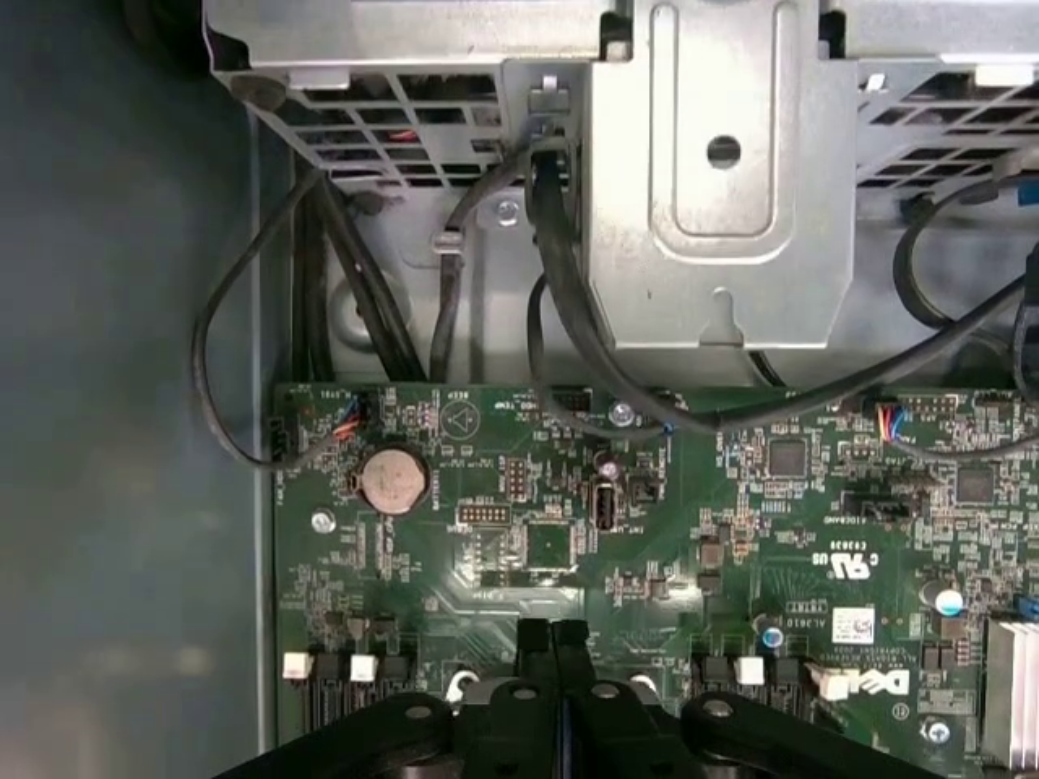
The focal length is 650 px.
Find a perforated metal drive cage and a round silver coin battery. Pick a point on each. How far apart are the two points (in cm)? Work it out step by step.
Perforated metal drive cage: at (723, 163), depth ≈ 11.7 cm
Round silver coin battery: at (390, 476), depth ≈ 19.9 cm
Gap in the image plane ≈ 10.2 cm
Depth gap = 19.9 − 11.7 = 8.2 cm
Distance = √(gap in the image plane² + depth gap²) = √(10.2² + 8.2²) = 13.1 cm
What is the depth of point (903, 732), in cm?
20.2
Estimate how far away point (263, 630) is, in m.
0.202
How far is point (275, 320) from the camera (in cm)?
20.6
